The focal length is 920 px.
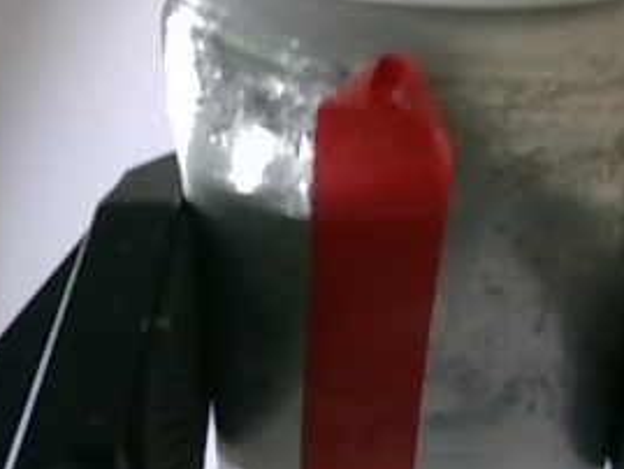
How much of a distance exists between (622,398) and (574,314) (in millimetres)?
16

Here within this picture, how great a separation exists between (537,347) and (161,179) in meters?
0.035

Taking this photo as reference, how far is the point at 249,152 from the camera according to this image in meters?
0.069

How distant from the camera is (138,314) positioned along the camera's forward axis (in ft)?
0.223

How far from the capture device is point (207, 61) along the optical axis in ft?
0.226

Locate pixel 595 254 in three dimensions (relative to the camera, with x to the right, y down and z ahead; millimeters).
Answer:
(21, 1, 69)

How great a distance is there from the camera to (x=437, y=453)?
0.075 meters

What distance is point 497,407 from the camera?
7.4 cm

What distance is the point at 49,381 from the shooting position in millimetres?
65

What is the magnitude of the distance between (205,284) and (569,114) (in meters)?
0.034

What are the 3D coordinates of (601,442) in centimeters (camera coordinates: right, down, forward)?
(2.6, 1.8, 8.3)

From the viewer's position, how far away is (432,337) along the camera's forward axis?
0.069 m

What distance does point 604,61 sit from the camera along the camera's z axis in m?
0.063

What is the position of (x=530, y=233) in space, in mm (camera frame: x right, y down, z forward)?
(16, 0, 66)

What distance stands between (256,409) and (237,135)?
0.97 inches

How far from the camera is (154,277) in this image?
0.234 feet

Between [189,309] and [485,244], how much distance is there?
0.082ft

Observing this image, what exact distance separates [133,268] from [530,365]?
0.032 meters
